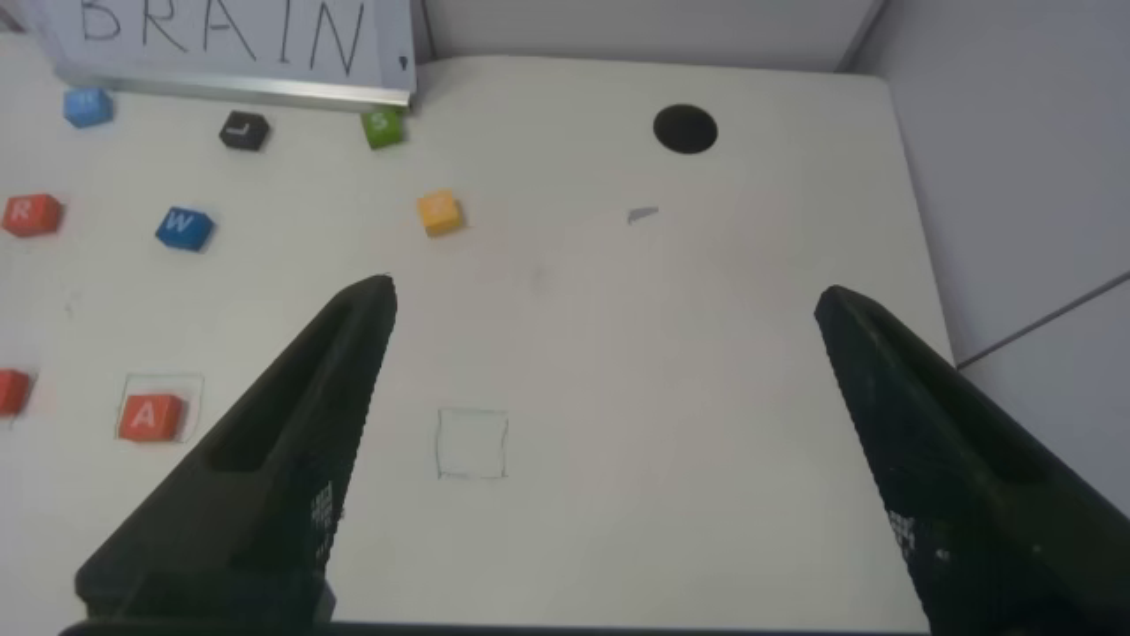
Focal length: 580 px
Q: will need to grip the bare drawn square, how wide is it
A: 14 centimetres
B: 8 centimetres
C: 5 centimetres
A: C
